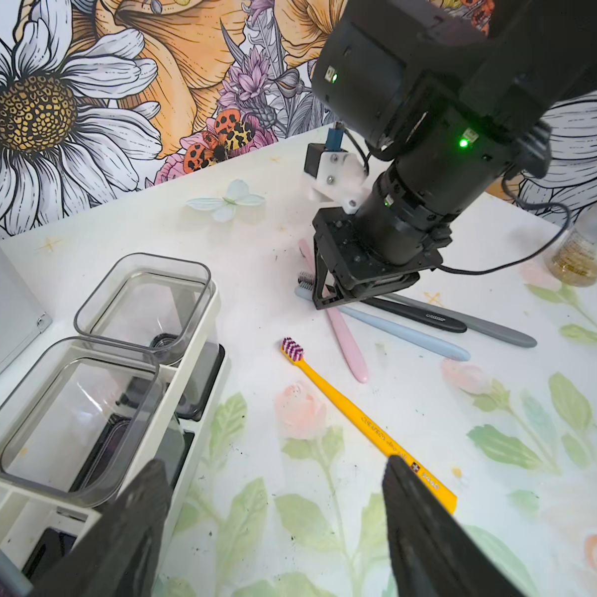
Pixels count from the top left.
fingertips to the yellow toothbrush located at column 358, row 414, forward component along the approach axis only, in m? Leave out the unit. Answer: 0.147
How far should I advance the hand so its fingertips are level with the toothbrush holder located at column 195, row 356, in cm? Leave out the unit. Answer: 12.3
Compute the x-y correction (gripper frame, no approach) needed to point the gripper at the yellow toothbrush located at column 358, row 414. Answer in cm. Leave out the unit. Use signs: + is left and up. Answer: -6.9, -13.0
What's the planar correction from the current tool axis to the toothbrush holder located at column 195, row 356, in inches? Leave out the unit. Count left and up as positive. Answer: 2.2, -2.1
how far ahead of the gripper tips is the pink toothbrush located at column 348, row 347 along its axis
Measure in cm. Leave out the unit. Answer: 21.4
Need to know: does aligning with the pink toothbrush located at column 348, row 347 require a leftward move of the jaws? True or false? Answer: False
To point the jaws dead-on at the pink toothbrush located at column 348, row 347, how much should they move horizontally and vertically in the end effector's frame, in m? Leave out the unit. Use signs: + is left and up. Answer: -0.072, -0.113
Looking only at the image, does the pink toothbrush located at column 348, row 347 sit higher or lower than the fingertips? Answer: Higher
